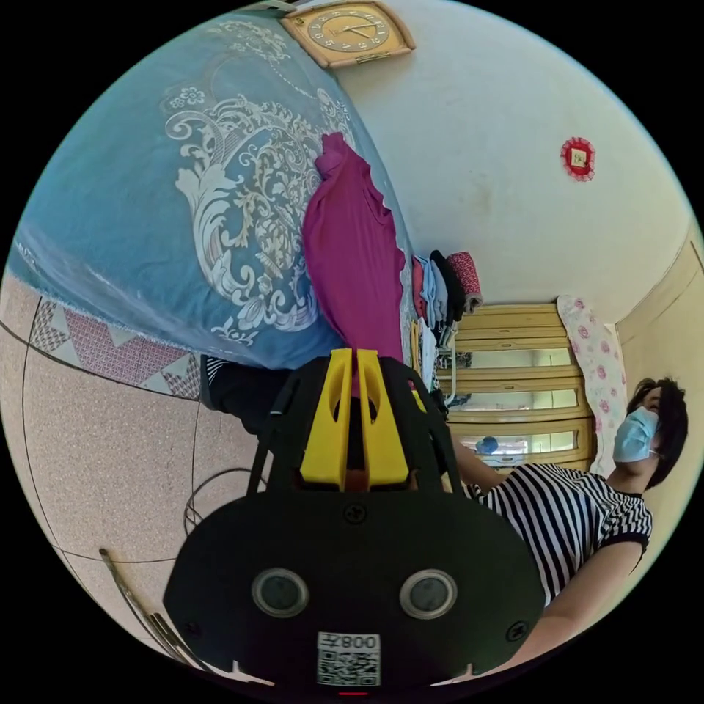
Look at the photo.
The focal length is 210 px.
Depth estimate for the surface at (198,279), please.
Answer:
156mm
i need the depth for the surface at (238,286)
Answer:
196mm
How far back from the lens is the surface at (236,215)?
Answer:
170mm
Would the surface at (257,229) be farther from the viewpoint than the surface at (212,489)?
Answer:
no
Of the surface at (472,279) and the surface at (216,493), which has the smaller depth?
Answer:
the surface at (216,493)
I want to know how far the surface at (198,279) is from the surface at (216,493).
Answer:
936mm
